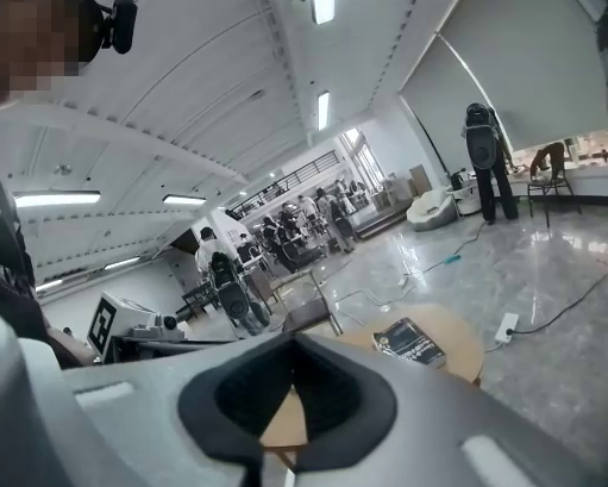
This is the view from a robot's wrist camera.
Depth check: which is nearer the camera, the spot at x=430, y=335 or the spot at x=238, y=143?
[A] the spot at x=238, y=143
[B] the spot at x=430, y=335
[B] the spot at x=430, y=335

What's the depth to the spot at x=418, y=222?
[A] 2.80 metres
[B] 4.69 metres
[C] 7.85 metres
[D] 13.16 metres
[A] 2.80 metres

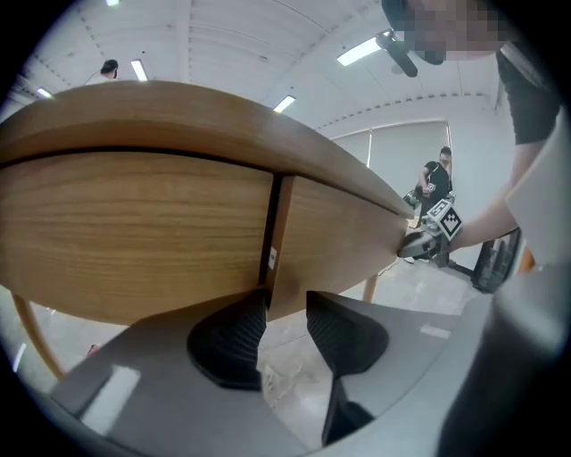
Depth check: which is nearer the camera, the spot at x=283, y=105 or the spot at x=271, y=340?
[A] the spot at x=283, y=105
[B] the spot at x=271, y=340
[B] the spot at x=271, y=340

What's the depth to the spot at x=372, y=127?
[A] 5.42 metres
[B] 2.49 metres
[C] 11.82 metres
[B] 2.49 metres

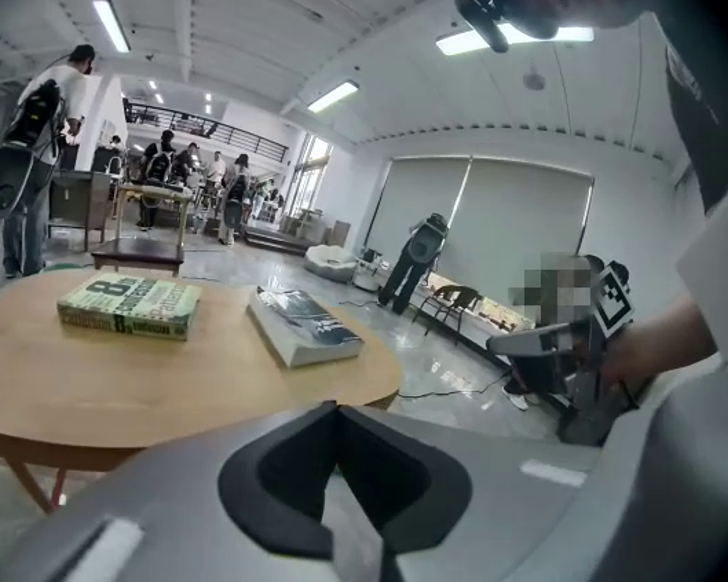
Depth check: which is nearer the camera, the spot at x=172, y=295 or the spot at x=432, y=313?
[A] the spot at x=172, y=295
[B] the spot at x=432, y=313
[A] the spot at x=172, y=295

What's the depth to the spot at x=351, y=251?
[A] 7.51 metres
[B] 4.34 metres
[B] 4.34 metres

